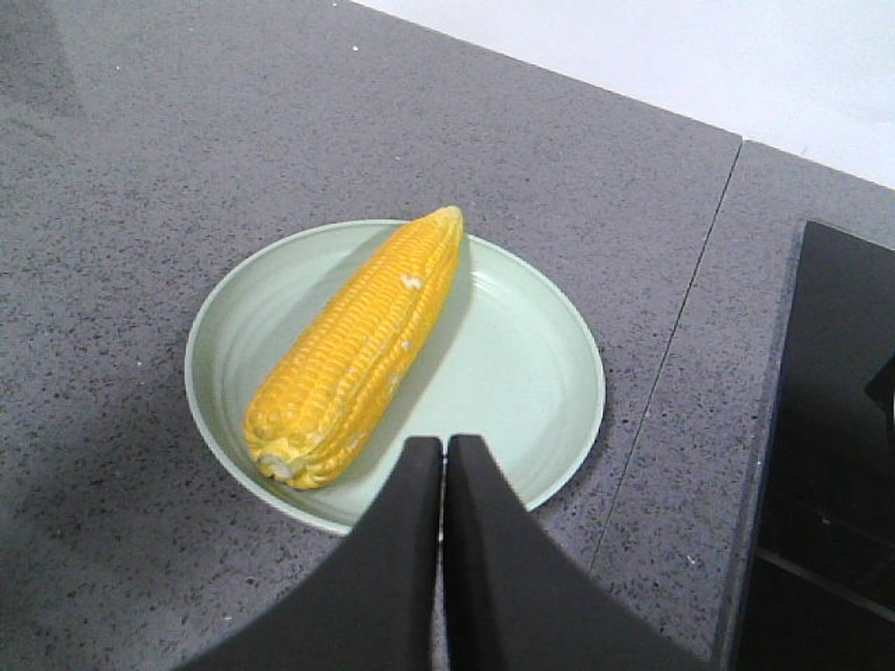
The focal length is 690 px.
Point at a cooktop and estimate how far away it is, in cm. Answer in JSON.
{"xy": [818, 611], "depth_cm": 29.1}
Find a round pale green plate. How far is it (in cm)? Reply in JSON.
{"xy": [508, 369], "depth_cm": 35.5}
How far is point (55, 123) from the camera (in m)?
0.456
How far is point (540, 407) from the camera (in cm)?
33.8
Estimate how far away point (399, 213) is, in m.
0.446
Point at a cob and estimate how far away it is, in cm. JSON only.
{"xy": [322, 401], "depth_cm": 27.6}
